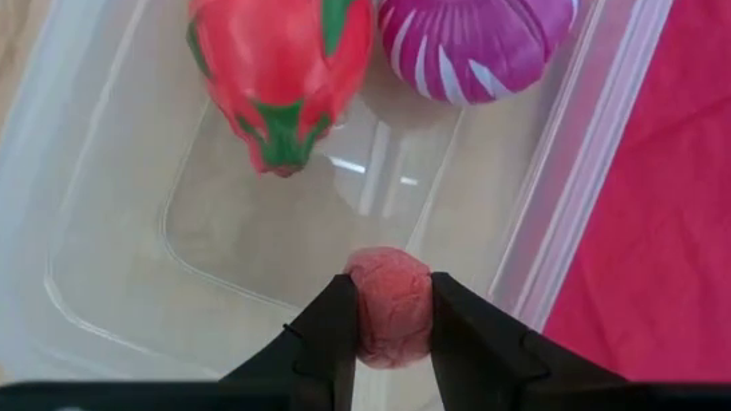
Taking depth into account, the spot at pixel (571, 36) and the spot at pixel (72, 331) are 19.6 cm apart.
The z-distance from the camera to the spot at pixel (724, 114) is 17.0 cm.
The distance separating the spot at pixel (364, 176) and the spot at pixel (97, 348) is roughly 10.3 cm.
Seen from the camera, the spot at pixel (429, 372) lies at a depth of 15.3 cm.
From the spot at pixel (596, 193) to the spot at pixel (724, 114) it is 6.1 cm.
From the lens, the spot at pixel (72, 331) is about 13.1 cm away.
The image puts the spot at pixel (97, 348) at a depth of 13.2 cm.
